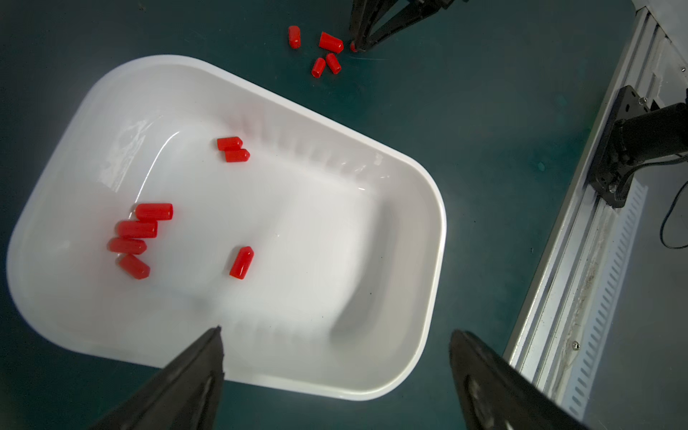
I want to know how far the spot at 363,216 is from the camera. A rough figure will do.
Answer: 0.24 metres
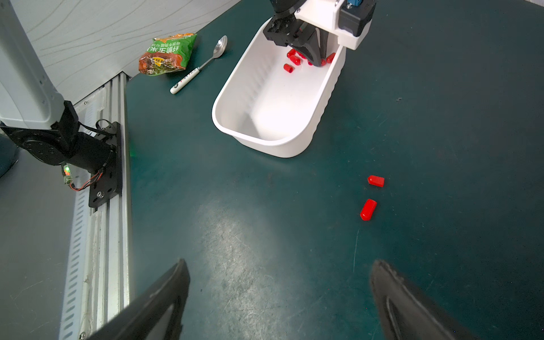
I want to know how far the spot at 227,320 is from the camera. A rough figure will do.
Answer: 0.24 metres
